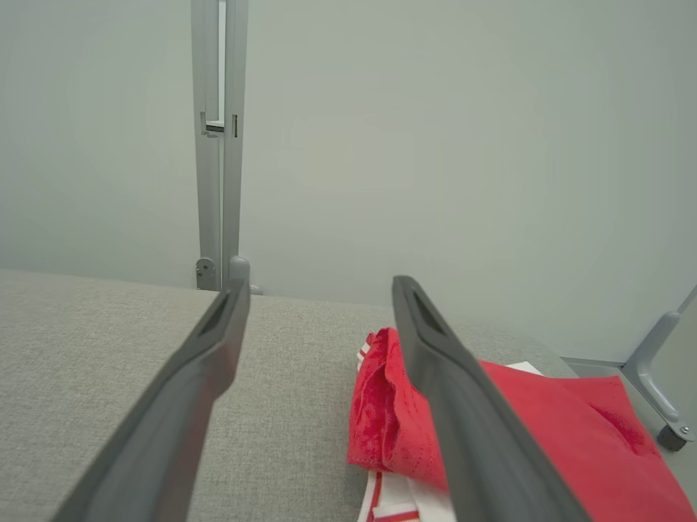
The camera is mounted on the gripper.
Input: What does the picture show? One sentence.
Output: Two grey gripper fingers reach over a light grey textured surface where a red cloth lies on something white and red, with a pale wall or partition behind.
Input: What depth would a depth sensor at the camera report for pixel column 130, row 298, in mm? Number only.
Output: 345
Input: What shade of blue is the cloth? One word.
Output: Red
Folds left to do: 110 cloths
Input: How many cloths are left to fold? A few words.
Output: 110 cloths
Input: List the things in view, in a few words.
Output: Gripper fingers, red cloth, grey surface, pale panels, metal post
